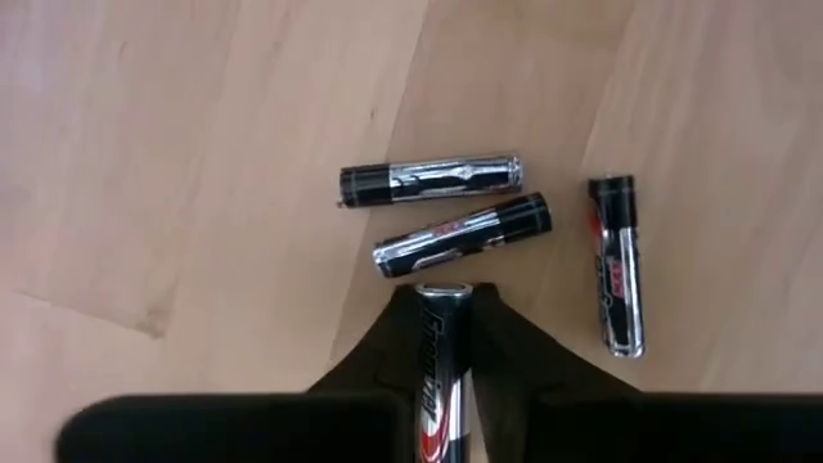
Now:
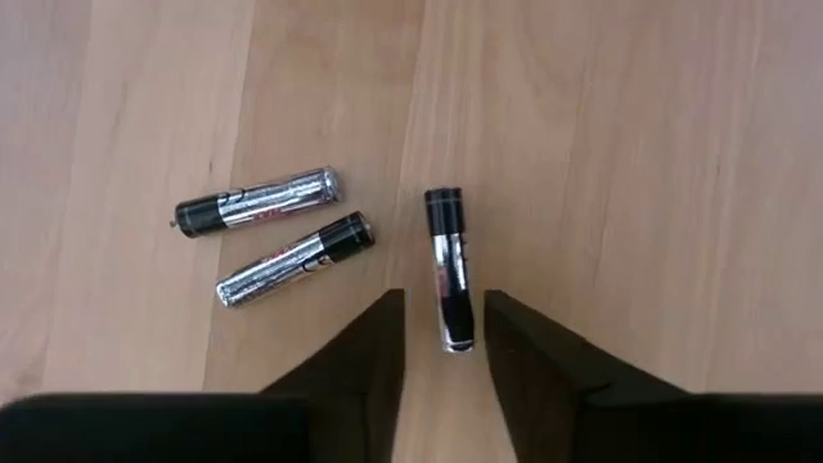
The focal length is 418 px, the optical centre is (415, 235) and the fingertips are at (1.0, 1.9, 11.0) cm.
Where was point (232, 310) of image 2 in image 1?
[386, 277]
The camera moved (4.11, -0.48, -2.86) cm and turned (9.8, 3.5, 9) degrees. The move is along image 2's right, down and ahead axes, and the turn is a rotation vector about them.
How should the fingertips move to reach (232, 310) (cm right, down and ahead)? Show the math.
Same point in image 1: (386, 277)
Lens distortion: small
Corrected for the turn = (386, 277) rotated by (-9.8, -3.5, -9) degrees = (372, 358)
Shift in x = 372 - 232 = 140 px
Pixels from centre = 372 - 415 = -43 px
Depth = (focal length * move right - pixels from centre * move ahead) / shift = (418 * 4.11 - (-43) * (-2.86)) / 140 = (1717.98 - 122.98) / 140 = 1595 / 140 = 11.4 cm
Right of the camera = (x - centre x) * depth / focal length = (232 - 415) * 11.4 / 418 = -5.0 cm
Down from the camera = (y - centre y) * depth / focal length = (310 - 235) * 11.4 / 418 = 2.0 cm
From the fingertips = (right, down, depth) - fingertips = (-5.0, 2.0, 11.4) - (1.0, 1.9, 11.0) = (-6.0, 0.1, 0.4) cm
If I closed now, would that point be between the fingertips? no
